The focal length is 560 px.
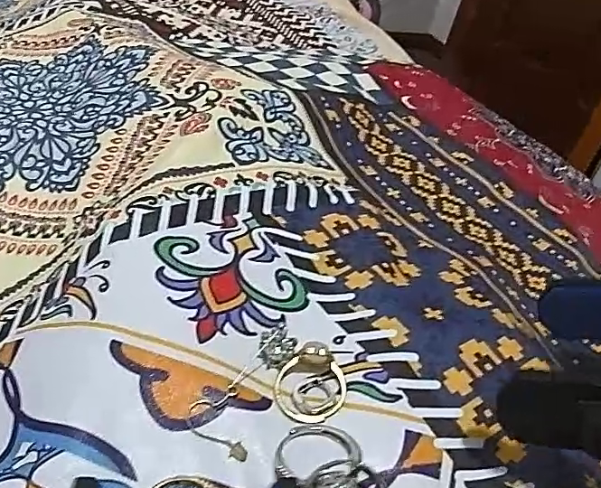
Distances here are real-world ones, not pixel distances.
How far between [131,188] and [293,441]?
0.108 metres

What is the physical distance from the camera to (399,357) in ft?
0.501

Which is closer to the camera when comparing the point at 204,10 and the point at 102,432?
the point at 102,432

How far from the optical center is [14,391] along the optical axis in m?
0.131

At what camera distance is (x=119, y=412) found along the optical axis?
0.401 feet

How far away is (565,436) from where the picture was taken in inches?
4.40

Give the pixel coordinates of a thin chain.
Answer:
[230,392]

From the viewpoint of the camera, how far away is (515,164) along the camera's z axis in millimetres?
293

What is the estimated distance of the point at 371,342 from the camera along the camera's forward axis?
15.7 cm

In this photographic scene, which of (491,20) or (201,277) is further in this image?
(491,20)

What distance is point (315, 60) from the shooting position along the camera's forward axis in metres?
0.341

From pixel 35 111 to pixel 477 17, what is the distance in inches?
80.09

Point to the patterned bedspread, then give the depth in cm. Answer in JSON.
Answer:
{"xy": [53, 153], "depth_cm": 22.7}

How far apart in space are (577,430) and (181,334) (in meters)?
0.102

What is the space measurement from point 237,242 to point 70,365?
0.067 m

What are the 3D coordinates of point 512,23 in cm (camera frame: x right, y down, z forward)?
(78.6, -81.6, 180.0)

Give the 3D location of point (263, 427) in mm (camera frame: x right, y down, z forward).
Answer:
(-8, 44, 129)

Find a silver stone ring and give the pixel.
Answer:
(336, 487)

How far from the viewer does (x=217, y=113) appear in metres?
0.224

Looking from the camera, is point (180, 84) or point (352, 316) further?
point (180, 84)
